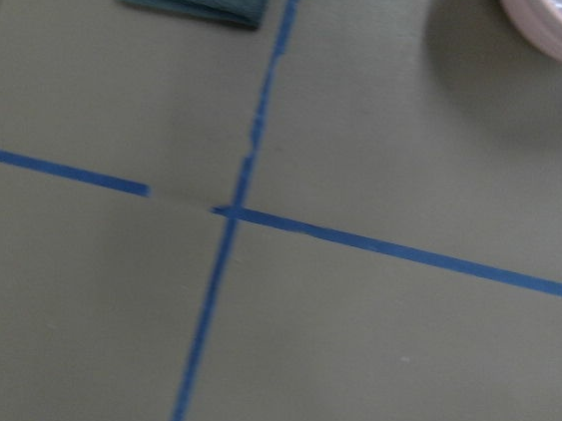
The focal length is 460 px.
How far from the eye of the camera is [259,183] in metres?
0.37

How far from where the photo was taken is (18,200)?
371mm

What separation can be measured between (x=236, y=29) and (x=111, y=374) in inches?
11.61

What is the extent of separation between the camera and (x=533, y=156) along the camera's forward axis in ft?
1.20

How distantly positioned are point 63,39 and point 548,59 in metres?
0.39

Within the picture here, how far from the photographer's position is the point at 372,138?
0.37 m

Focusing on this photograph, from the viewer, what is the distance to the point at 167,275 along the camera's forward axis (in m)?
0.37

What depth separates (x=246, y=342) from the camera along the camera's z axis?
36.5 centimetres

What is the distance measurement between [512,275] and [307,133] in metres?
0.20

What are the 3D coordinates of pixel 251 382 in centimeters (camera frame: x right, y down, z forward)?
(-2.4, 13.7, 36.4)

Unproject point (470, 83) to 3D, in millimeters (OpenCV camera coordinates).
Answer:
(149, -100, 368)

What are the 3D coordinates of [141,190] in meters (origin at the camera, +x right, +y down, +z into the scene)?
(-0.112, -0.016, 0.369)

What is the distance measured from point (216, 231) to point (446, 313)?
0.19m

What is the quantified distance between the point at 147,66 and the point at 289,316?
231mm

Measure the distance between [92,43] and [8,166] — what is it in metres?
0.12

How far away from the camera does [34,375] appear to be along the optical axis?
1.203ft

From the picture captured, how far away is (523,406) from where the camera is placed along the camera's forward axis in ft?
1.18

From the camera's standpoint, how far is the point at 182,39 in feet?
1.22
